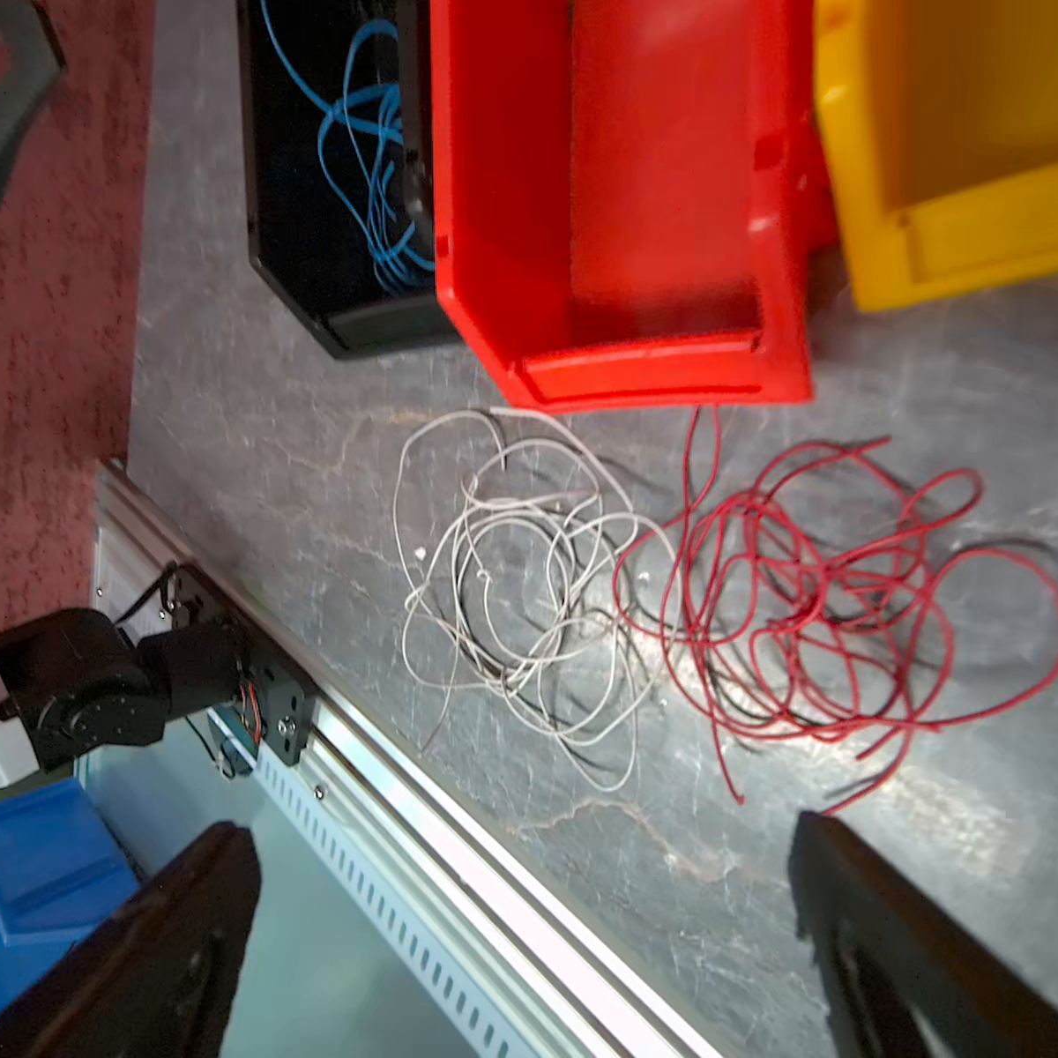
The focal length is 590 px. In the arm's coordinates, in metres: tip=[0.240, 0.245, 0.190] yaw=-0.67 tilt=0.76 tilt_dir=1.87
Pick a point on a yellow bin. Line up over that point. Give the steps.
Yellow bin: at (1046, 137)
Where the gripper would land: (795, 637)
Gap right in the image ≈ 0.066 m
Gap up in the image ≈ 0.150 m
Image right, in the arm's axes = (cos(yaw), sin(yaw)) = (cos(-0.67), sin(-0.67)) = (0.784, -0.621)
Image up, in the arm's axes = (-sin(yaw), cos(yaw)) = (0.621, 0.784)
Move = gap right × image right + gap up × image up = 0.066 × (0.784, -0.621) + 0.150 × (0.621, 0.784) = (0.145, 0.077) m
New position = tip + move = (0.240, 0.245) + (0.145, 0.077) = (0.385, 0.322) m
Length of the move = √(0.145² + 0.077²) = 0.164 m
Lined up before the move (within 0.02 m)? 0.164 ≥ 0.02, so no
